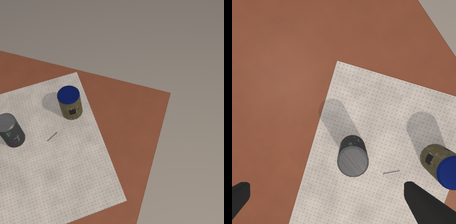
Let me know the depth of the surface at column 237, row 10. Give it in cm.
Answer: 51.8
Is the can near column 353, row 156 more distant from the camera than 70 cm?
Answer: no
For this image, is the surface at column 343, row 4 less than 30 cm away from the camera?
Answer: no
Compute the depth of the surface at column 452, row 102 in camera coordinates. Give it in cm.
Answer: 51.7
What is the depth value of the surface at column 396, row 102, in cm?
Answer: 52.2
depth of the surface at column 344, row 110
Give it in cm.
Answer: 52.8
